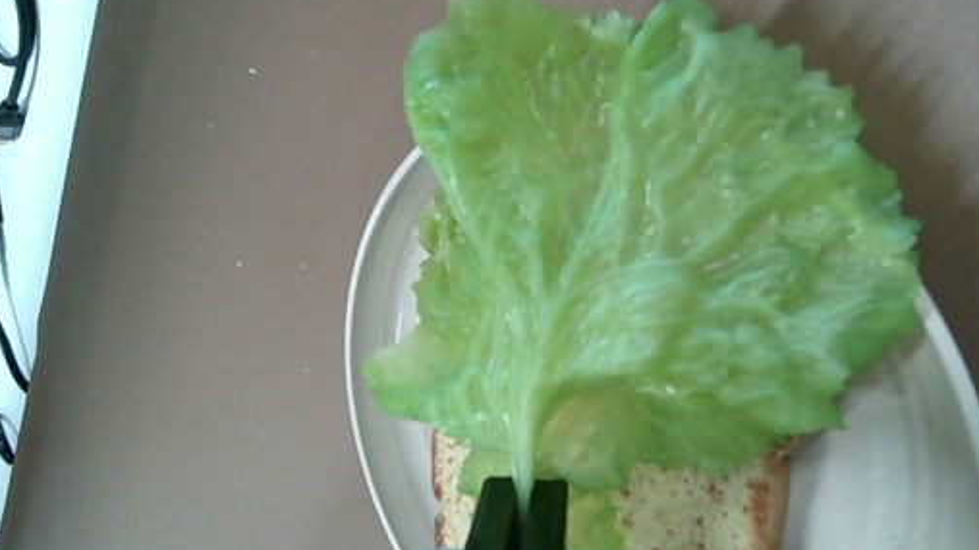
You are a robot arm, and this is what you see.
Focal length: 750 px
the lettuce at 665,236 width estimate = 3.7 in
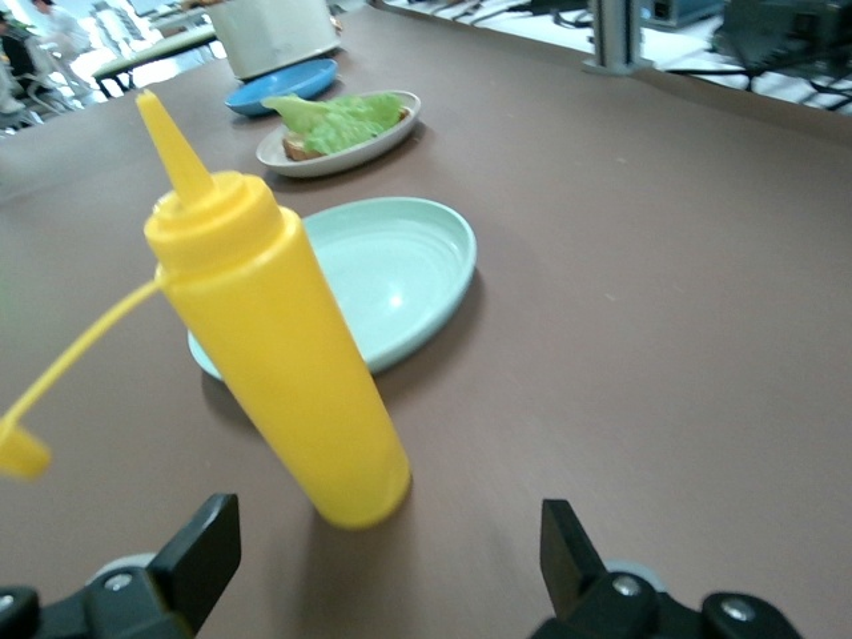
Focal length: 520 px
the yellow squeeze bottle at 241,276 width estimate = 1.7 in
